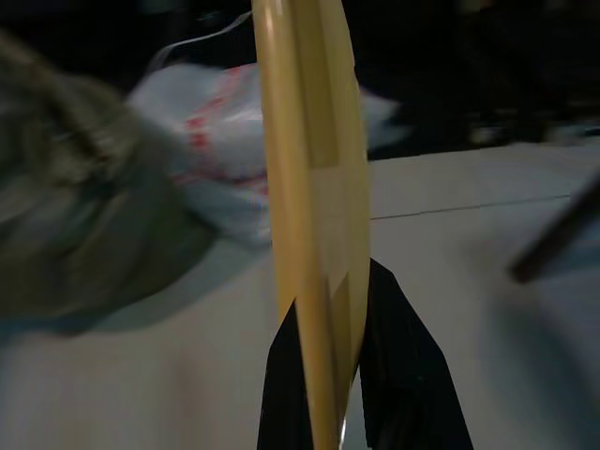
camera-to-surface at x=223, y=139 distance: 879 millimetres
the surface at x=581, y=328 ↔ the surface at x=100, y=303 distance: 1081 millimetres
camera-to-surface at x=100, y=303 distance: 877 millimetres
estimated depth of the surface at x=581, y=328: 844 millimetres
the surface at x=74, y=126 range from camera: 646 millimetres
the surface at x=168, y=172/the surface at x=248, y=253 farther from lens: The surface at x=248, y=253
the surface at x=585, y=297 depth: 880 millimetres
